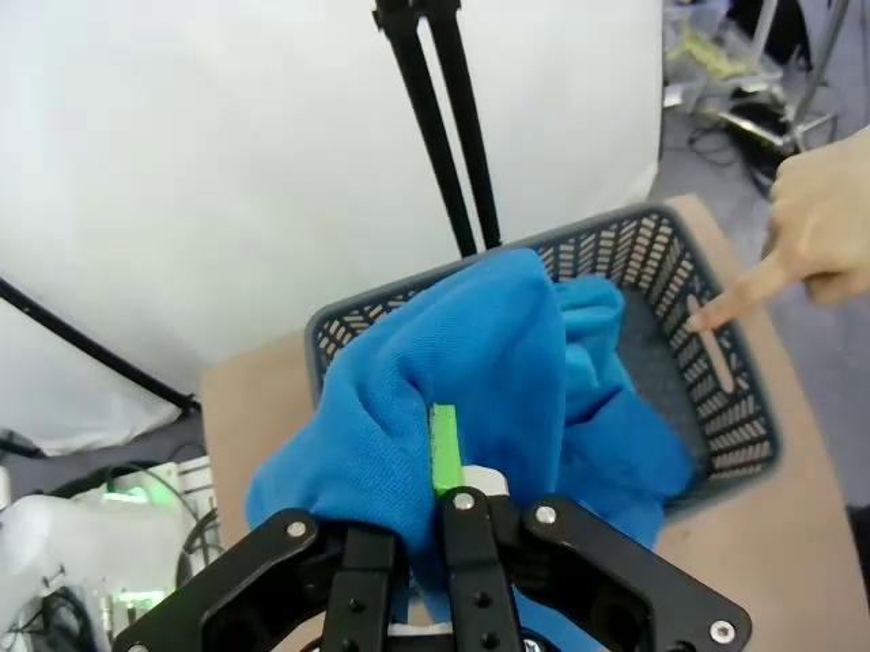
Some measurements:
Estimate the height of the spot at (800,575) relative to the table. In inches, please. 0 inches.
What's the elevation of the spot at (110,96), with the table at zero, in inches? 8 inches.
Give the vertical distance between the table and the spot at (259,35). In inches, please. 7 inches.
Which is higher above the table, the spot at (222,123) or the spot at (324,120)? The spot at (222,123).
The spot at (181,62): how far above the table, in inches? 8 inches.
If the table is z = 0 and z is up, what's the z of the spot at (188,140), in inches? 4 inches.
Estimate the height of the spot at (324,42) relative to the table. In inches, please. 5 inches.
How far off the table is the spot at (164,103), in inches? 7 inches.
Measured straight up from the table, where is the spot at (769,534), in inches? 0 inches.
